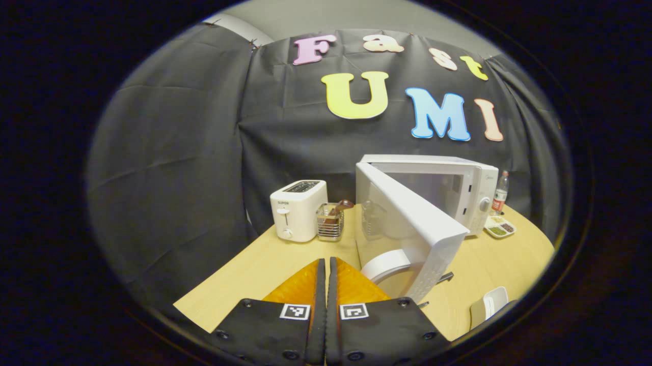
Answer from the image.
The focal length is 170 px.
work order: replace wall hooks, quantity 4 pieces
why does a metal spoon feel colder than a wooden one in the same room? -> metal conducts heat away from your hand faster than wood does.
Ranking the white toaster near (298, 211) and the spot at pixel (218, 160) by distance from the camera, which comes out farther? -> Farther: the spot at pixel (218, 160)
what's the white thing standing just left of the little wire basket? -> it's a white toaster.
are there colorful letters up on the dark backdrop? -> yes, there are
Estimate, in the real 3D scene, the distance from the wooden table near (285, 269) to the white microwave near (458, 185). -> The distance is about 0.576 metres.
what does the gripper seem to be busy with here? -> opening or closing a microwave door
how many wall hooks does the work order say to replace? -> it says to replace 4 pieces.
